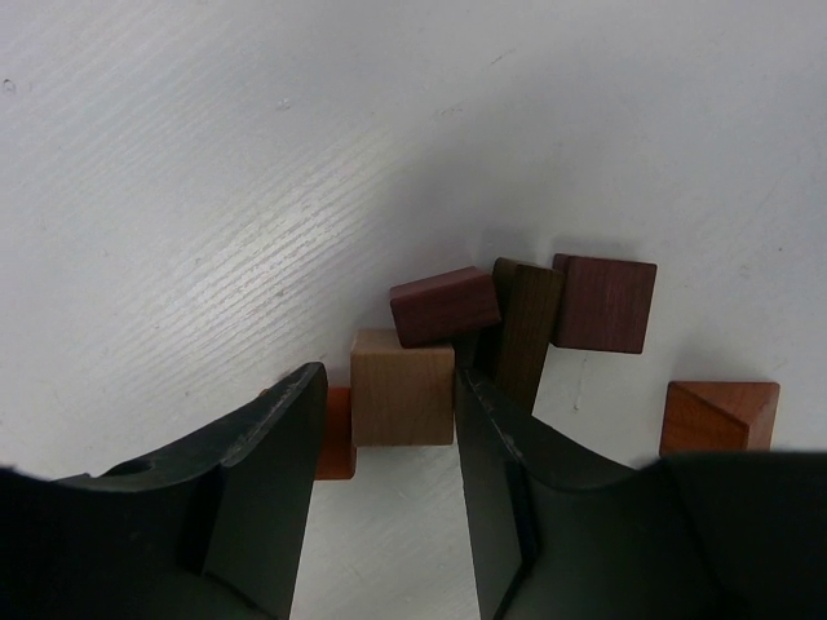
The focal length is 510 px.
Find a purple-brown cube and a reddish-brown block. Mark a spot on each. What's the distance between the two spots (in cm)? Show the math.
Purple-brown cube: at (605, 302), depth ≈ 15.8 cm
Reddish-brown block: at (446, 306), depth ≈ 14.1 cm
Difference in the image plane ≈ 5.1 cm
Depth difference = 15.8 - 14.1 = 1.7 cm
Distance = √(difference in the image plane² + depth difference²) = √(5.1² + 1.7²) = 5.4 cm
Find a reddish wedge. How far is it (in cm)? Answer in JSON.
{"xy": [719, 416], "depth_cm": 15.1}
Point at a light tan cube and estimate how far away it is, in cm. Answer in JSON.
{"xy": [402, 388], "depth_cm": 14.4}
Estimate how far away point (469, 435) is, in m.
0.118
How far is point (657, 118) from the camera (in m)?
0.162
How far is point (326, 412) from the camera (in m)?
0.153
